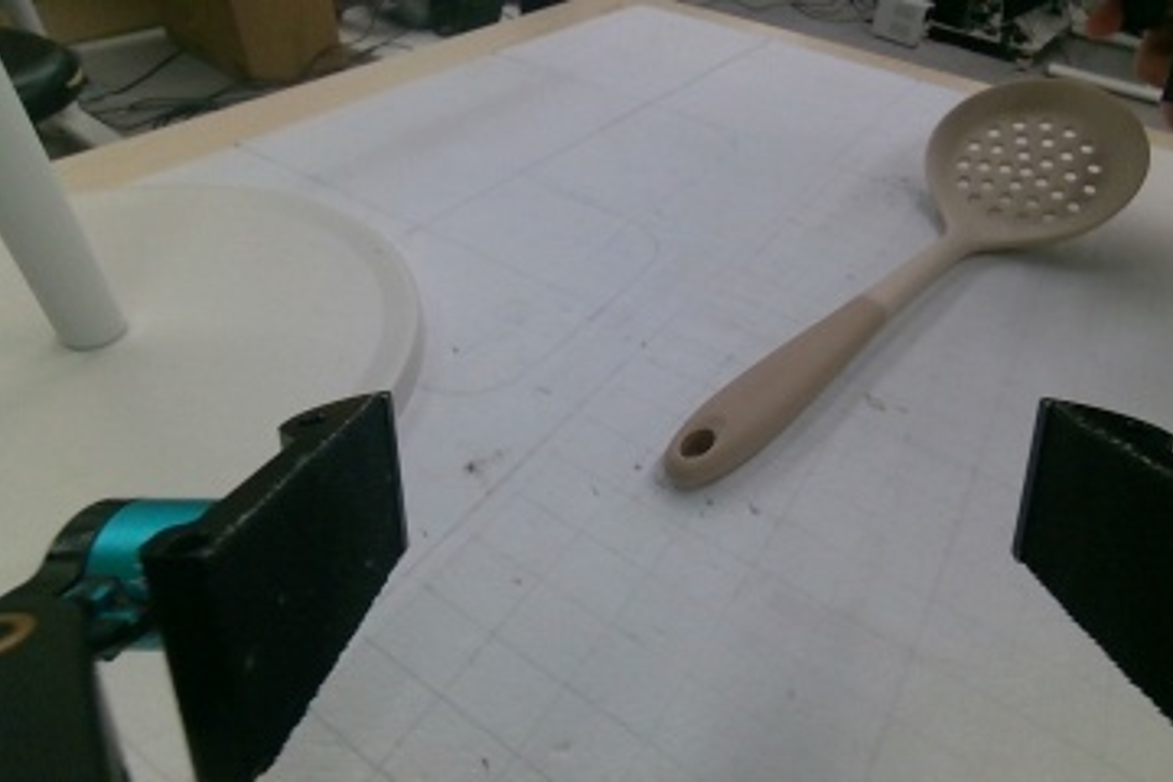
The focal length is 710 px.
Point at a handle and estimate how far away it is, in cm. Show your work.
Pixel: (767, 399)
Edge pixels: (795, 336), (830, 378)
Size in pixels = √((830 - 795)² + (378 - 336)²) = 55 px
True size ≈ 2.0 cm
Depth = focal length × true size / size in pixels = 710 × 2.0 / 55 = 25.8 cm
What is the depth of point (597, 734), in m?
0.168
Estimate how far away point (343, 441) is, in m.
0.081
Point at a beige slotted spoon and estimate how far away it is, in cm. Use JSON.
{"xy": [1037, 154], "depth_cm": 35.8}
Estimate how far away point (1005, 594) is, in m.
0.207
